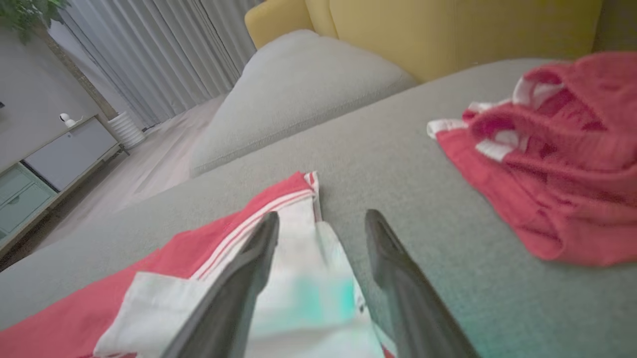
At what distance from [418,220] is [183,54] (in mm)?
3819

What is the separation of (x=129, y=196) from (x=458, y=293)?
1.992 m

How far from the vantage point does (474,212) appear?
0.482 ft

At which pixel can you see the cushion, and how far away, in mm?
(312, 86), 557 mm

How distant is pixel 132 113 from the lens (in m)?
3.212

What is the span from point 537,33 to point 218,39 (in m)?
3.442

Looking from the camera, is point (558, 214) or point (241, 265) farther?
point (558, 214)

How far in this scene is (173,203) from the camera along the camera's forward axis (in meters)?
0.305

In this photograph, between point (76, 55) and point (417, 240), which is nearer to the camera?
point (417, 240)

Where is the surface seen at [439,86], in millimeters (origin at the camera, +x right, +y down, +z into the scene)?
(154, -144, 311)

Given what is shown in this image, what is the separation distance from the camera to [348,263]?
5.69 inches

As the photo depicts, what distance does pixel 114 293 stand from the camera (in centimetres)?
18.9

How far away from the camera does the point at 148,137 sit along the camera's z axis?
292.7 cm

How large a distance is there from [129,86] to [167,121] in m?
0.622

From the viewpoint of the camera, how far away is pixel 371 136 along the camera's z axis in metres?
0.257

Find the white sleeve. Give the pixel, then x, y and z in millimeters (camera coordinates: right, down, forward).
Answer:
[308, 294], at (-6, 51, 130)

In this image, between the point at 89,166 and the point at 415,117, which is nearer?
the point at 415,117

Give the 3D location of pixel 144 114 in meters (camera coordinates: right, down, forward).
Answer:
(-2.452, -1.186, 3.381)

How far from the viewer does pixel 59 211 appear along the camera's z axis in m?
2.000
